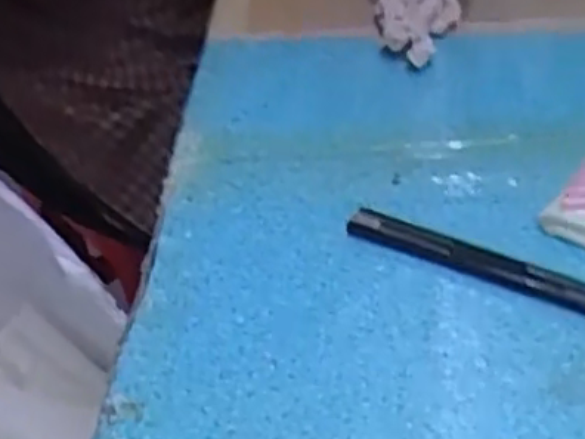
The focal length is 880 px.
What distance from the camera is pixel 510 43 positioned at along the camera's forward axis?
0.539 metres

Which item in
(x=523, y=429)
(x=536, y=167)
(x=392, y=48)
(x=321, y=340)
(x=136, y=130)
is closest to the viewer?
(x=523, y=429)

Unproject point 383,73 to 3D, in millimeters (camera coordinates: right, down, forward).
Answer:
(54, -86, 524)

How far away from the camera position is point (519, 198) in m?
0.432

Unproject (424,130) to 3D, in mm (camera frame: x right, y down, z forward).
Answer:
(73, -49, 481)

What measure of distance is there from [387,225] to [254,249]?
0.065 m

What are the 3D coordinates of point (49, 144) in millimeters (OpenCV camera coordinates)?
(-184, -56, 705)

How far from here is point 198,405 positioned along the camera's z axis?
35.8 cm

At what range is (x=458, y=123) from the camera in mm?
487

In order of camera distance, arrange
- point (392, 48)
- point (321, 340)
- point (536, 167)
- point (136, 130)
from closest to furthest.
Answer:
1. point (321, 340)
2. point (536, 167)
3. point (392, 48)
4. point (136, 130)

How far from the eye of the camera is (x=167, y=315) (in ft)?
1.298

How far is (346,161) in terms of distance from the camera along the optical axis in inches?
18.28

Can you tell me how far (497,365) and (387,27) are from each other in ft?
0.833

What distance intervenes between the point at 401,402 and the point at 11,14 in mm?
475

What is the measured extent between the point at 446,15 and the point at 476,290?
0.766 feet

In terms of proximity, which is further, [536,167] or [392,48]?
[392,48]

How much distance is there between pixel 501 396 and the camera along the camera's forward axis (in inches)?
13.68

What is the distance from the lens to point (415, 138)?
18.79 inches

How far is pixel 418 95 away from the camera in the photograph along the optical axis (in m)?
0.511

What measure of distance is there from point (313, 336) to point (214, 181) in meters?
0.117

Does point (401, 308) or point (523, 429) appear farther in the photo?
point (401, 308)

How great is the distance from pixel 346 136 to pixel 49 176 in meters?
0.353

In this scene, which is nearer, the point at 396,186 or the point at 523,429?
the point at 523,429
